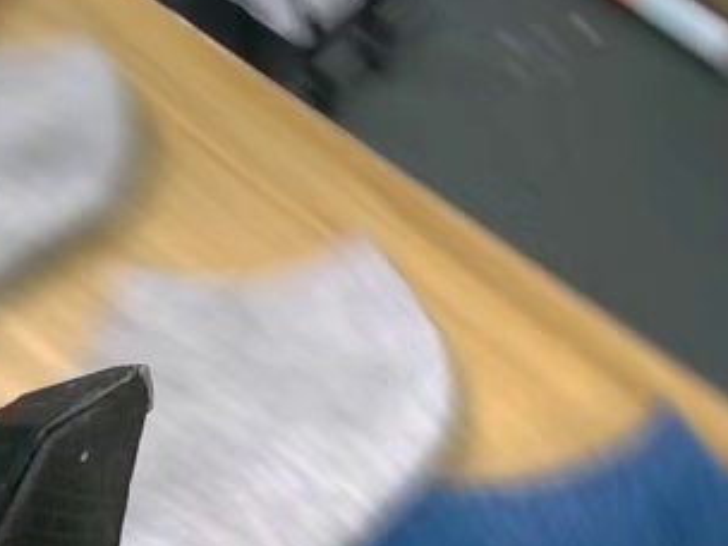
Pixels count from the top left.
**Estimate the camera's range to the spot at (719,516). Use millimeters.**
199 mm

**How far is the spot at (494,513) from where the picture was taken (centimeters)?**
20.8 cm

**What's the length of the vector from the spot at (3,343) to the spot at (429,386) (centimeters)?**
11.3 cm

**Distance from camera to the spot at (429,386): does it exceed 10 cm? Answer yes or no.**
yes

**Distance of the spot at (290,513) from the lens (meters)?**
0.211 m

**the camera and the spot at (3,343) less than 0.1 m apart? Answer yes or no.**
no

